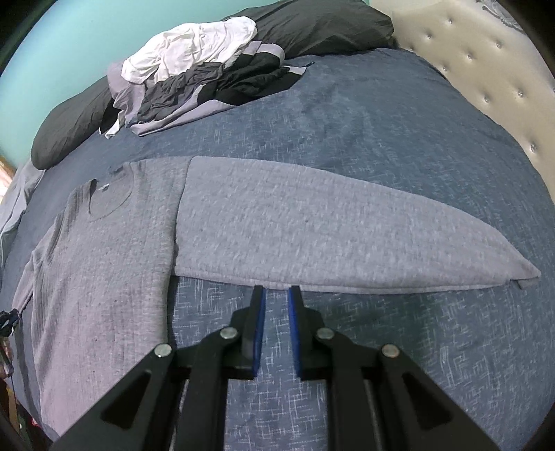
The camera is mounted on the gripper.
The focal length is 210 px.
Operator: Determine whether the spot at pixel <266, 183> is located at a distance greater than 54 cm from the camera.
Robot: No
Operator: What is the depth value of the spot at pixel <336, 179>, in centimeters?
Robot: 25.2 cm
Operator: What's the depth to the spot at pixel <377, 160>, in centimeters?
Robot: 26.8 cm
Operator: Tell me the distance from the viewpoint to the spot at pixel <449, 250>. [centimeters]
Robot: 17.9 cm
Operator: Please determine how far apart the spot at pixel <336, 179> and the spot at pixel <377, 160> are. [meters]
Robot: 0.082 m
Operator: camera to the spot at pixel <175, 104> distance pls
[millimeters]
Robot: 435 mm
